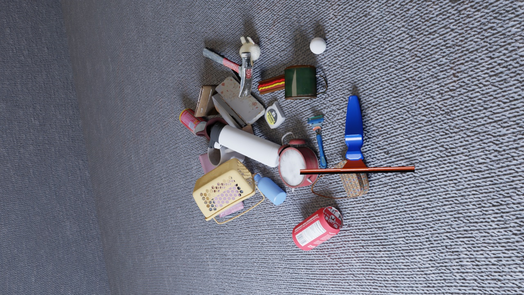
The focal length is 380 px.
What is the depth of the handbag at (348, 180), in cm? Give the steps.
Endpoints: (311, 187), (369, 183)
Real span ≈ 14.8 cm
Apparent span = √((369 - 311)² + (187 - 183)²) = 58 px
Depth = focal length · real span / apparent span = 380 · 14.8 / 58 = 97.0 cm
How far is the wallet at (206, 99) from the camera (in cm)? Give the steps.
Endpoints: (206, 85), (206, 116)
Real span ≈ 10.8 cm
Apparent span = 116 - 85 = 31 px
Depth = focal length · real span / apparent span = 380 · 10.8 / 31 = 132.4 cm
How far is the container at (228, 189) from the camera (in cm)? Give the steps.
Endpoints: (196, 203), (250, 172)
Real span ≈ 19.8 cm
Apparent span = √((250 - 196)² + (203 - 172)²) = 62 px
Depth = focal length · real span / apparent span = 380 · 19.8 / 62 = 121.4 cm
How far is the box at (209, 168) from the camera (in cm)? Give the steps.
Endpoints: (205, 153), (227, 215)
Real span ≈ 23.5 cm
Apparent span = √((227 - 205)² + (215 - 153)²) = 66 px
Depth = focal length · real span / apparent span = 380 · 23.5 / 66 = 135.3 cm
